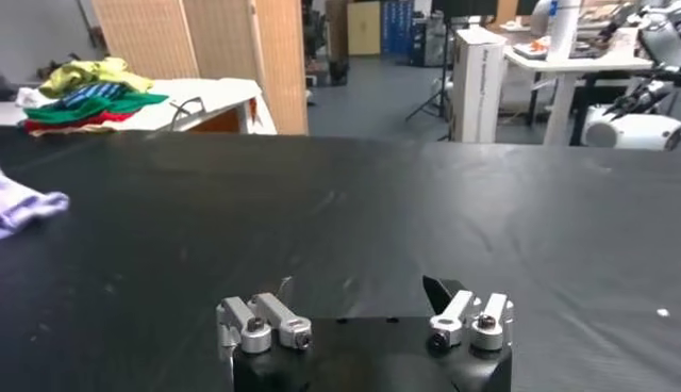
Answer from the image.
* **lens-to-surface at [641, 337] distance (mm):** 251
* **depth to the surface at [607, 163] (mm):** 498
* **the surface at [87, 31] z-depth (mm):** 3871
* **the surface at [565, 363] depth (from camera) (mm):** 234
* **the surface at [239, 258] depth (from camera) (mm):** 361
